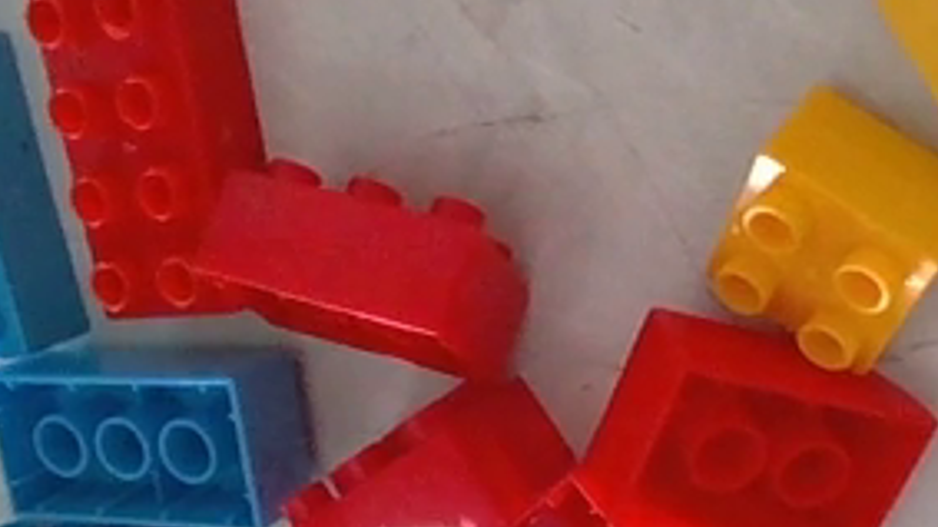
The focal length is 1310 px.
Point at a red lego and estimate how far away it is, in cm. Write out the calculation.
Location: (154, 107)
Opposite edges: (67, 158), (259, 120)
Apparent size = sqrt((259 - 67)^2 + (158 - 120)^2) = 196 px
Physical size ≈ 3.6 cm
Distance = focal length * physical size / apparent size = 1310 * 3.6 / 196 = 24.1 cm
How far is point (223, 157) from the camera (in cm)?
23.7
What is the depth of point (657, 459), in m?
0.21
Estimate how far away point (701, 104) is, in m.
0.22
